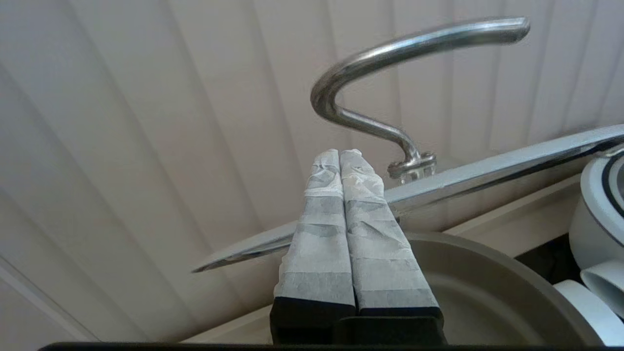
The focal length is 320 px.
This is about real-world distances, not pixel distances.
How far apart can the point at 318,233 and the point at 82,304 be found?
0.480 metres

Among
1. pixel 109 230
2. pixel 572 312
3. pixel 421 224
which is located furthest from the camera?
pixel 421 224

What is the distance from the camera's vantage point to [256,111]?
1.202 feet

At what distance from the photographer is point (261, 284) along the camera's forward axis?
50.6cm

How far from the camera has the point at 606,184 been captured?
0.429 metres

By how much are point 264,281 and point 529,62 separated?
51.1 cm

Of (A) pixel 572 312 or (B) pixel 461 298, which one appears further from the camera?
(B) pixel 461 298

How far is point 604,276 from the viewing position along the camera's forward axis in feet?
1.220

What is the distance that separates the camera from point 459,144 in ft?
1.596

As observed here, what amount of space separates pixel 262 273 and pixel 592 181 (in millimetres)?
491

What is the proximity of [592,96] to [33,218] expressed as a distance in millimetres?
804

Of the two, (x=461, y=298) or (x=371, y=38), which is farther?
(x=461, y=298)

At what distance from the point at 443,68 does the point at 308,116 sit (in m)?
0.191

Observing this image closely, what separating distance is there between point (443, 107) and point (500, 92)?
0.095 metres

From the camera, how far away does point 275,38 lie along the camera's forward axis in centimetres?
33.2

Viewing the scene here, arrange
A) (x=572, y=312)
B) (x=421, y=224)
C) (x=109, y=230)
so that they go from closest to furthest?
(x=572, y=312), (x=109, y=230), (x=421, y=224)

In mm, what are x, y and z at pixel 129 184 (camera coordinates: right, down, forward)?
(-210, 5, 362)

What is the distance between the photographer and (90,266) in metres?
0.400

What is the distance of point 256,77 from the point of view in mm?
347

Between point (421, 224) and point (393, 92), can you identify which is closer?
point (393, 92)

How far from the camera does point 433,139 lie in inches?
18.36

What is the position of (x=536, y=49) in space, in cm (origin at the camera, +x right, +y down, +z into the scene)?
(31.6, -18.3, 44.1)

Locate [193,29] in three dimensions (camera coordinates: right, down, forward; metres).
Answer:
(-0.115, -0.145, 0.305)
